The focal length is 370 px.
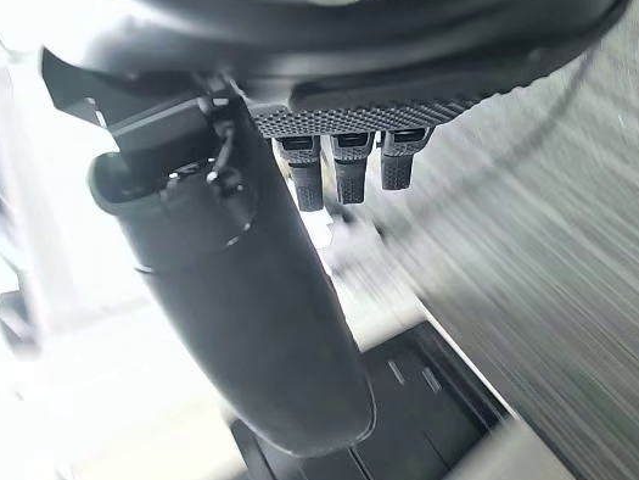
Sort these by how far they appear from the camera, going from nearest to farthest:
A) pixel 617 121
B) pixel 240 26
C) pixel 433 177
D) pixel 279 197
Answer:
1. pixel 240 26
2. pixel 279 197
3. pixel 617 121
4. pixel 433 177

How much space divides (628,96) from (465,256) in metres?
0.368

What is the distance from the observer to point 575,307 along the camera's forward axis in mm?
652

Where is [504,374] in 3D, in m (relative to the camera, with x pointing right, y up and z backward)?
(0.375, -0.274, -0.771)

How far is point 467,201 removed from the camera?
759 millimetres

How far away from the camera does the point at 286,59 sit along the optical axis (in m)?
0.051

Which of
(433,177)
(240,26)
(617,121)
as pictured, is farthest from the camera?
(433,177)

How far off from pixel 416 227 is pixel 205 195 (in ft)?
2.750

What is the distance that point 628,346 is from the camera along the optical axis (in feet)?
1.978

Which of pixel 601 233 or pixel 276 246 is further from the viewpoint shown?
pixel 601 233

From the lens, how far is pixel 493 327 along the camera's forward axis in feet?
2.523

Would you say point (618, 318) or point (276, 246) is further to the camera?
point (618, 318)

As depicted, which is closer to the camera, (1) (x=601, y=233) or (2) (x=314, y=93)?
(2) (x=314, y=93)

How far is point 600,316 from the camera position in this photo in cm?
62.4

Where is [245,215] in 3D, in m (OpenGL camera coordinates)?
(-0.014, 0.005, -0.068)

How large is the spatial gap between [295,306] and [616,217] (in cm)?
68.0

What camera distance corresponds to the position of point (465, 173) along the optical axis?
75.2 cm

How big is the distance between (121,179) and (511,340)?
826 mm

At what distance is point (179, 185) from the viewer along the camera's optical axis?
0.199ft

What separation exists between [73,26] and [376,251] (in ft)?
3.139

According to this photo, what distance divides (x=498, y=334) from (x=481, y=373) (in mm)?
107

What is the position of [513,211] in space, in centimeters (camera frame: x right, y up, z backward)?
(35.5, 5.3, -69.8)

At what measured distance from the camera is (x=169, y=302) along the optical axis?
7.3cm
